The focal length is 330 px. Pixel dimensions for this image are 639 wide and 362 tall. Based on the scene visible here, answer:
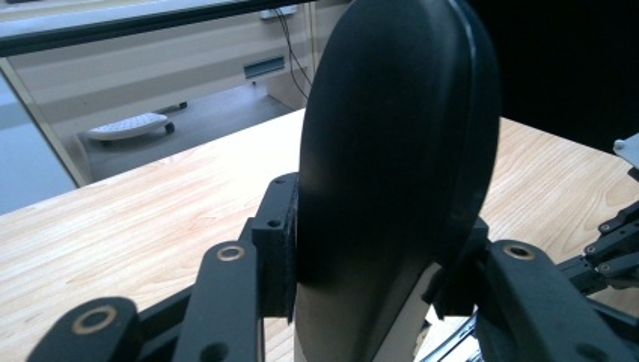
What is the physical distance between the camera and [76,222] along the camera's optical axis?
403 millimetres

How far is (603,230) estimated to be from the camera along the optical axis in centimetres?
25.1

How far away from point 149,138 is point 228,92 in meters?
0.684

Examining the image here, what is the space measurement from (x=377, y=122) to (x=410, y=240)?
24 mm

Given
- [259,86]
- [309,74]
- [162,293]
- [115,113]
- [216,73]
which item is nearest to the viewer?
[162,293]

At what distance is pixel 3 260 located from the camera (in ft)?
1.180

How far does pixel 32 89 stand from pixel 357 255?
1465mm

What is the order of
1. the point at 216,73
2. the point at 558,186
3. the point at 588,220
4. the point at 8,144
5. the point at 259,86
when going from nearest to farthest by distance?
the point at 588,220, the point at 558,186, the point at 8,144, the point at 216,73, the point at 259,86

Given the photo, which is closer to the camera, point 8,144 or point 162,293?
point 162,293

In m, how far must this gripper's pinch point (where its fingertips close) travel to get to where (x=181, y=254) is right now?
0.295

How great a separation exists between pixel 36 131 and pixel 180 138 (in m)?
0.711

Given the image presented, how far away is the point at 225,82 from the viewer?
5.051 ft

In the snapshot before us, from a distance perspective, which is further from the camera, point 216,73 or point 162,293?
point 216,73

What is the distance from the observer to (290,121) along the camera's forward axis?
0.589m

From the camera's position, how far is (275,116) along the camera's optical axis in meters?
1.949

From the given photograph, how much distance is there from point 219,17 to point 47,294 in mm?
1010

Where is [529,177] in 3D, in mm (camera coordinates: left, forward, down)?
(-271, 421, -5)

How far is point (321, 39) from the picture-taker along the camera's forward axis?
1.637 m

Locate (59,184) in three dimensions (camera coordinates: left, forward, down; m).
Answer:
(0.988, 1.228, 0.015)

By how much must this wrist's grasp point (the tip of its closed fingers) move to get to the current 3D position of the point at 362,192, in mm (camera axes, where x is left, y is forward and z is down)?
(1, -43, -5)

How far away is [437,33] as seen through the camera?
0.056 m

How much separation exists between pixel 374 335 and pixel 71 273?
0.386 m

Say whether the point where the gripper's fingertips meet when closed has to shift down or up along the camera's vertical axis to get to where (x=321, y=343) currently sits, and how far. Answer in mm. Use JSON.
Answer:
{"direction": "down", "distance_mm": 39}

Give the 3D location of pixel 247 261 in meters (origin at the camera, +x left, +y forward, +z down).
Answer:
(0.015, 0.069, 0.017)

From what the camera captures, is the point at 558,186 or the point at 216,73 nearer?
the point at 558,186

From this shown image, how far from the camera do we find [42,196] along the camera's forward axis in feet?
3.962

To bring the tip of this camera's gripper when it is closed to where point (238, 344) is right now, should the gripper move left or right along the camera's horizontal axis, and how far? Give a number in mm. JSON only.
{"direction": "left", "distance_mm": 22}
